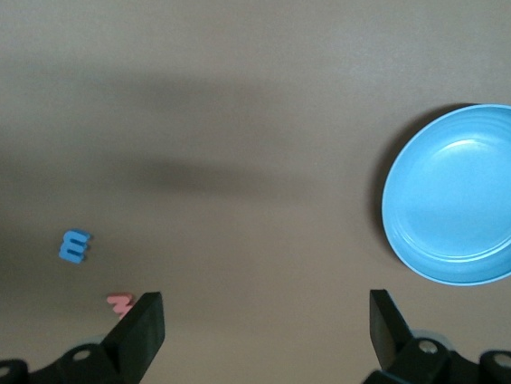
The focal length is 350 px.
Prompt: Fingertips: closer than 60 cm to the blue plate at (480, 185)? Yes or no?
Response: yes

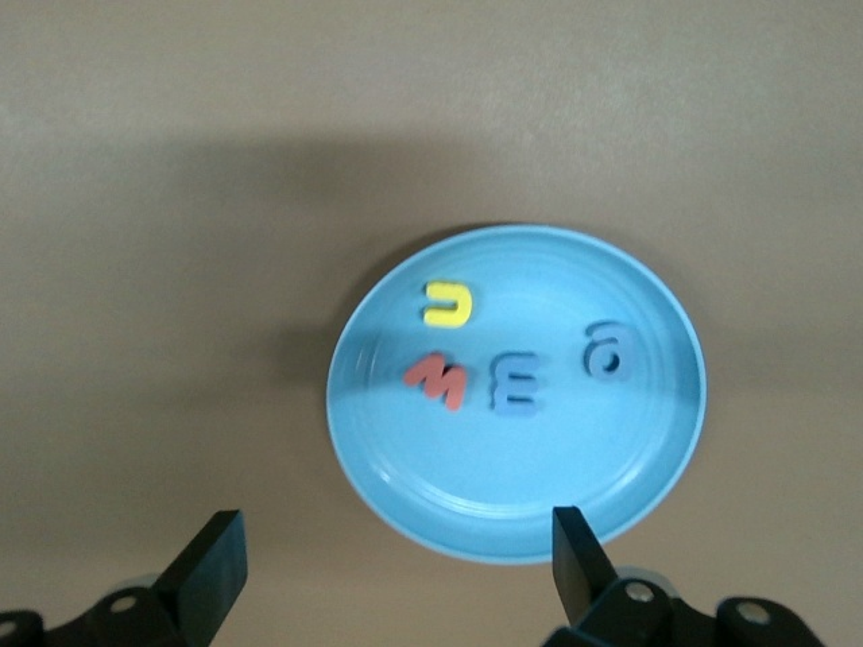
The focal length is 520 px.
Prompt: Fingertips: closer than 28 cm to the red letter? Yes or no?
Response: yes

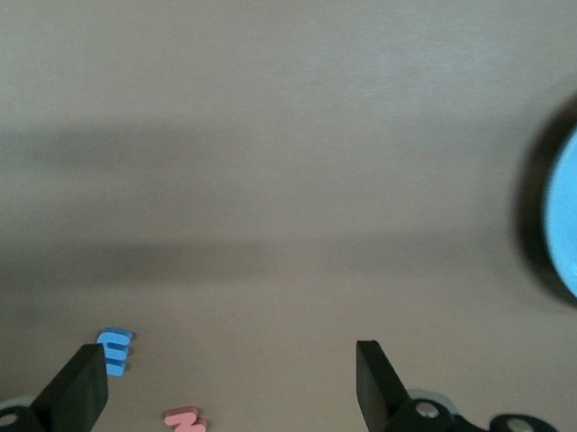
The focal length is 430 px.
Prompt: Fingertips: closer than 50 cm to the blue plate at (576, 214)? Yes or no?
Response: yes

